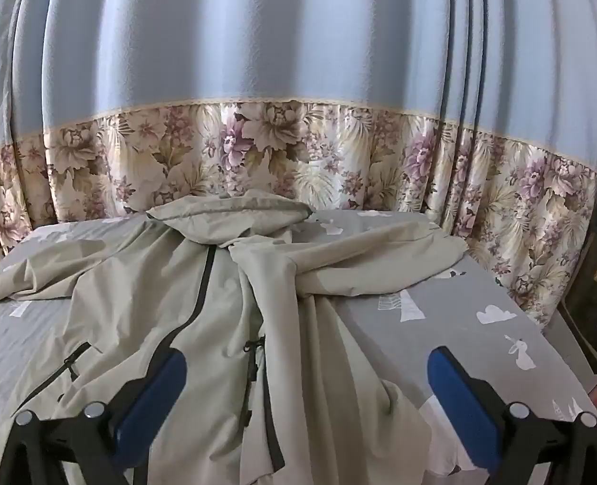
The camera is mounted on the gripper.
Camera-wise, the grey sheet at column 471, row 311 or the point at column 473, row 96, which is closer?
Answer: The grey sheet at column 471, row 311
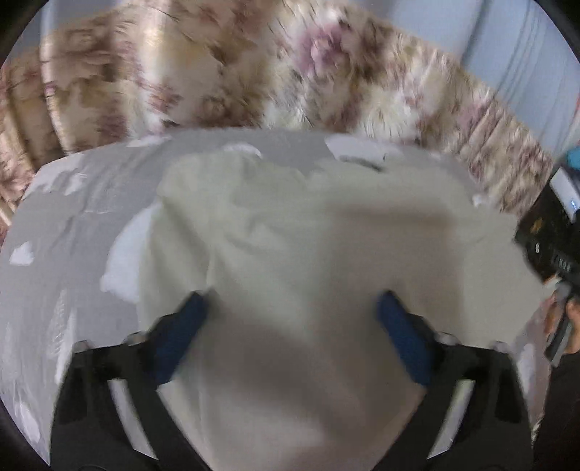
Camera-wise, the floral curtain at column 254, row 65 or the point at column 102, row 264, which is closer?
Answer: The point at column 102, row 264
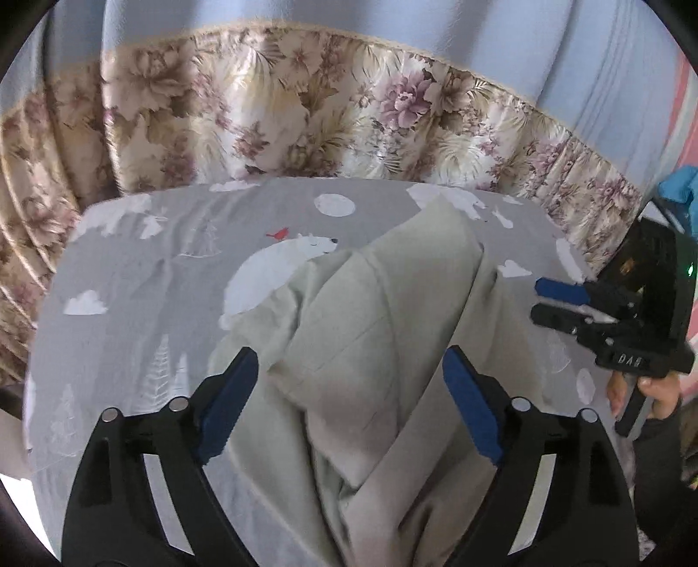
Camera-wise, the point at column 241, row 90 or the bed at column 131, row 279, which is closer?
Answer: The bed at column 131, row 279
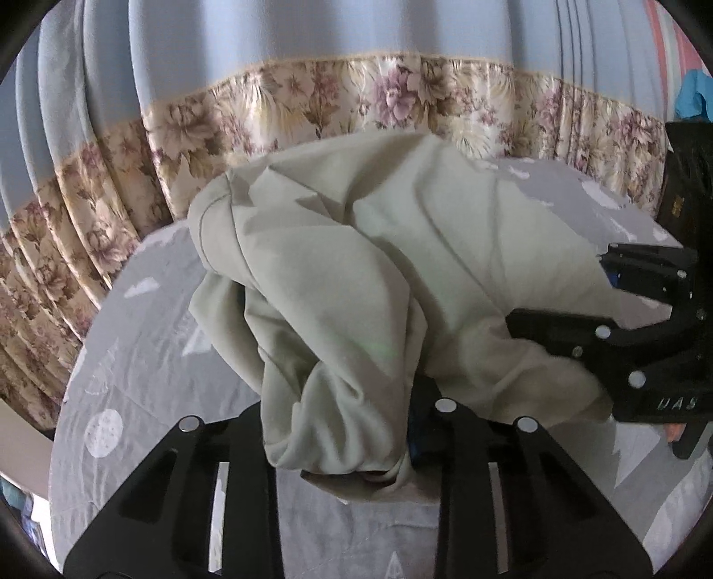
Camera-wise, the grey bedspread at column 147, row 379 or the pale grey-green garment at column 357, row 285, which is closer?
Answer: The pale grey-green garment
